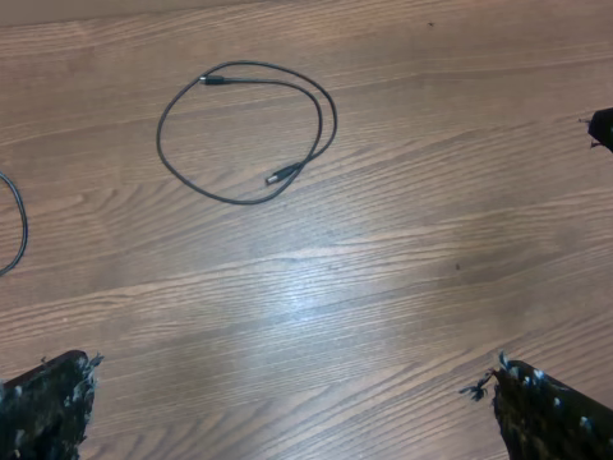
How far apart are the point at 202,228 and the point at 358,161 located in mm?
223

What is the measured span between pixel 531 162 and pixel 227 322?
0.477 m

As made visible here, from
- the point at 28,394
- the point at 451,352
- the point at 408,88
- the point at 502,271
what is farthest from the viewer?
the point at 408,88

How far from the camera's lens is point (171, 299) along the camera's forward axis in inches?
18.95

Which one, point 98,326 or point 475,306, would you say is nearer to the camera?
point 98,326

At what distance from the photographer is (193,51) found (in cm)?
57.2

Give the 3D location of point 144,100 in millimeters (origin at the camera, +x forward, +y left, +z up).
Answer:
(543, 214, 171)

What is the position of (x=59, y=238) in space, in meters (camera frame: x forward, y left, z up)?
(0.482, 0.292, -0.010)

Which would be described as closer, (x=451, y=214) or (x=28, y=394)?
(x=28, y=394)

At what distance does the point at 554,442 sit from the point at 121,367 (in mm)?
468

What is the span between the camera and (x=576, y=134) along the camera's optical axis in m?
0.622

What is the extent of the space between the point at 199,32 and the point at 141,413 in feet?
1.634

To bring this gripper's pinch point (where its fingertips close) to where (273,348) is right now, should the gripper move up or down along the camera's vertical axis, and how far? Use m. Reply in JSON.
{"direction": "down", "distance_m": 0.104}

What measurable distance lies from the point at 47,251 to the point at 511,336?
574 mm

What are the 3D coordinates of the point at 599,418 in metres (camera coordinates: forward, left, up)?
(0.067, -0.047, -0.030)

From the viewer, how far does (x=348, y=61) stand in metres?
0.602

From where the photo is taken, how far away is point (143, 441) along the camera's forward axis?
439 mm

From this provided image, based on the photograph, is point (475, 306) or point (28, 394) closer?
point (28, 394)

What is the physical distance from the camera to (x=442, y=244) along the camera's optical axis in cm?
54.5

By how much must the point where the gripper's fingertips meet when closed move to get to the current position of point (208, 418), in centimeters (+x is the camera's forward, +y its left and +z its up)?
(35.9, 10.6, -17.4)

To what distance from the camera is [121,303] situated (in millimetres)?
473

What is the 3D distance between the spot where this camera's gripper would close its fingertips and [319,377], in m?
0.410

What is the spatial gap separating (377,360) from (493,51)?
19.68 inches

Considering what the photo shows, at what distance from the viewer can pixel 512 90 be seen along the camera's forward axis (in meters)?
0.627

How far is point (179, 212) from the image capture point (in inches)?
20.07

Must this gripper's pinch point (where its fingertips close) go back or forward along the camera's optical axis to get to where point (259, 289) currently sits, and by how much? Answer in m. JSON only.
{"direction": "forward", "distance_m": 0.403}

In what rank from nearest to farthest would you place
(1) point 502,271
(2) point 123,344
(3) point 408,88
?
(2) point 123,344 < (1) point 502,271 < (3) point 408,88
